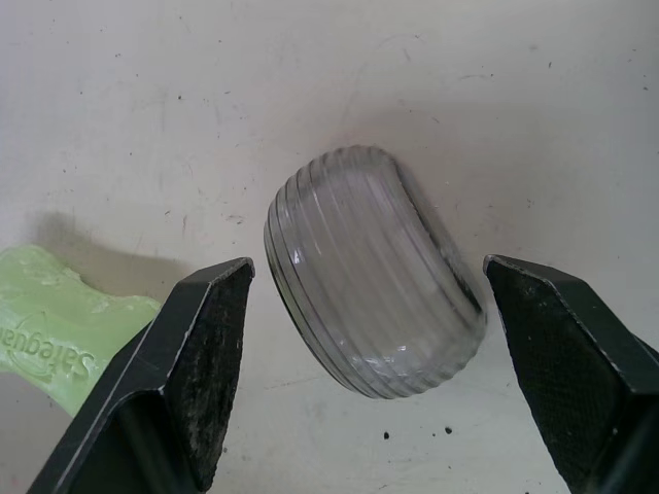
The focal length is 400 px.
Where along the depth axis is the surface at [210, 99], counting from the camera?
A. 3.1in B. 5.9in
B
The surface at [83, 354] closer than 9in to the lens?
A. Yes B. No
A
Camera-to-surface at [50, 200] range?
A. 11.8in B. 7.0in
B
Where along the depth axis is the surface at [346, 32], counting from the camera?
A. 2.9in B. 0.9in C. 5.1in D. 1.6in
C
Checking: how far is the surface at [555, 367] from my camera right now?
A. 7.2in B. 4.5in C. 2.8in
C
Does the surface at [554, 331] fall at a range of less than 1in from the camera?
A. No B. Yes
A
